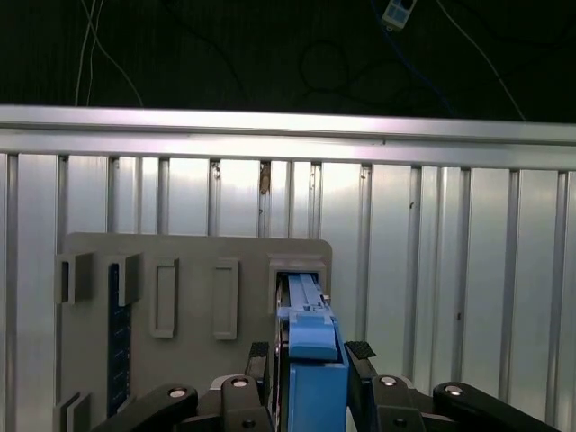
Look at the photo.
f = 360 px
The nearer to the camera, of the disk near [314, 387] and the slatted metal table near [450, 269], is the disk.
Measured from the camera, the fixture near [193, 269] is twenty-seven centimetres away.
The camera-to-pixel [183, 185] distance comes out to twenty-eight centimetres.
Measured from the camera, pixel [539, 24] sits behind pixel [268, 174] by eighty-one centimetres.
